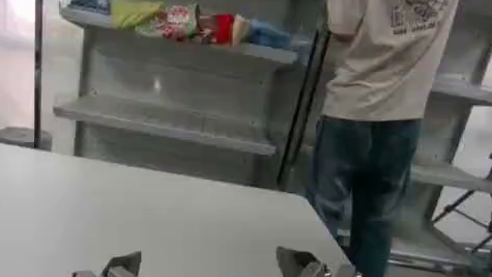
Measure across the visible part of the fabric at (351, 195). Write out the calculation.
Physical size ~ 32.0 cm
Endpoints: (310, 186), (398, 206)
Size in the image = sqrt((398 - 310)**2 + (206 - 186)**2) = 90 px
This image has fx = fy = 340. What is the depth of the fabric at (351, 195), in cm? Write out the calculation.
Distance = focal length * physical size / size in the image = 340 * 32.0 / 90 = 120.9 cm
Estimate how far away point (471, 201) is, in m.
1.818
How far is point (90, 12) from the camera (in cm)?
123.8
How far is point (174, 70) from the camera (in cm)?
163.5
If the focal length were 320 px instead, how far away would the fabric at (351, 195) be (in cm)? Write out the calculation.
Distance = focal length * physical size / size in the image = 320 * 32.0 / 90 = 113.8 cm
